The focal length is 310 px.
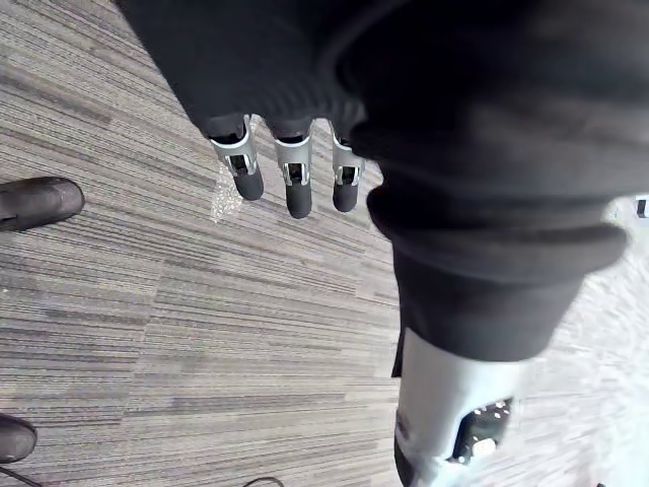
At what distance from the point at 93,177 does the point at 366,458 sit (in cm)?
97.3

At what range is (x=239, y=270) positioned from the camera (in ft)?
2.037

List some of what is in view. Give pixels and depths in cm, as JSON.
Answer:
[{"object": "black shoe", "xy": [37, 201], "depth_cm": 41.7}]

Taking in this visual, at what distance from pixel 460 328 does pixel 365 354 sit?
0.851m

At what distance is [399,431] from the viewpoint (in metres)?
0.113

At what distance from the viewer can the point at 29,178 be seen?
42.2 cm

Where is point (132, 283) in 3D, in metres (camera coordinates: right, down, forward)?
(-0.340, 0.045, 0.512)

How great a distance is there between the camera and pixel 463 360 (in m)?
0.070

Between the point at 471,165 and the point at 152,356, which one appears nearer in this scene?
the point at 471,165

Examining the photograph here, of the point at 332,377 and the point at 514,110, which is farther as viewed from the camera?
the point at 332,377

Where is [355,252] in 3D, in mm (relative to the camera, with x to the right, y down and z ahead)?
(55, -11, 809)

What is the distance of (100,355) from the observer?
0.495m

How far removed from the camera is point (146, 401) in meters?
0.541

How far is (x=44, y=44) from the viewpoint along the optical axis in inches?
16.34

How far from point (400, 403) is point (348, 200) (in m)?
0.118

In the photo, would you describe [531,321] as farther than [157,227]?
No

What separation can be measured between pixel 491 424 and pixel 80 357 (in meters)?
0.604

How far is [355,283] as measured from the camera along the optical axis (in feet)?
2.693
